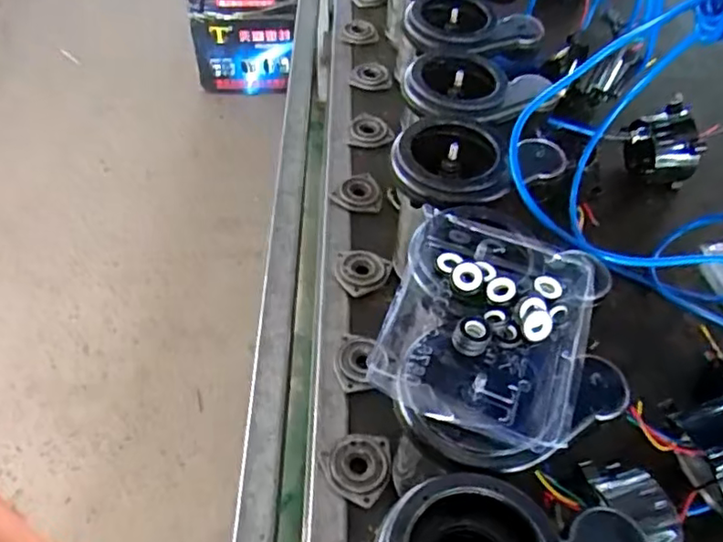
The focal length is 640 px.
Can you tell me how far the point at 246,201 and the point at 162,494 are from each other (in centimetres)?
86.6

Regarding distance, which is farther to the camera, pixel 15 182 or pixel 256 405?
pixel 15 182

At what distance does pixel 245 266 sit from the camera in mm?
1776

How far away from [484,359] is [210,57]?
1.992 m

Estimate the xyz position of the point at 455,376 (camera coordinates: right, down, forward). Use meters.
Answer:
(0.069, 0.077, 0.467)

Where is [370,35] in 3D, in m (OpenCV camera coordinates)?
(0.015, -0.412, 1.113)

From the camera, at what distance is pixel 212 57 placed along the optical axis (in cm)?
219.3

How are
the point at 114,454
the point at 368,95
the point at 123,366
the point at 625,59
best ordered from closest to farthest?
1. the point at 625,59
2. the point at 368,95
3. the point at 114,454
4. the point at 123,366

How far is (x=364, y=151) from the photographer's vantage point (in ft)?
3.011

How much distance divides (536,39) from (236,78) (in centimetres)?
163.3

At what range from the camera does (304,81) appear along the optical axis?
1.040 m

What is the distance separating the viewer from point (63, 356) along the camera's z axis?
1564 mm

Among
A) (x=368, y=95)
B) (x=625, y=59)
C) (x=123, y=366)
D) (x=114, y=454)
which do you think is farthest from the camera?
(x=123, y=366)

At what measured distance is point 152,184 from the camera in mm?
1958

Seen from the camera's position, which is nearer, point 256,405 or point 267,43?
point 256,405

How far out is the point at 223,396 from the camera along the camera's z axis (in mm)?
1549

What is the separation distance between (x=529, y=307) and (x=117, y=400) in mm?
1264

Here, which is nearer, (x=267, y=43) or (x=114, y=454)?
(x=114, y=454)

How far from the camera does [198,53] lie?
7.230ft

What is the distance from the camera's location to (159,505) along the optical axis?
4.553 ft

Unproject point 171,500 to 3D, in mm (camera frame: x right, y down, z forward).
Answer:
(-416, 502, 1393)

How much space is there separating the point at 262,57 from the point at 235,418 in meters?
1.309

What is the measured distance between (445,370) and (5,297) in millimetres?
1510
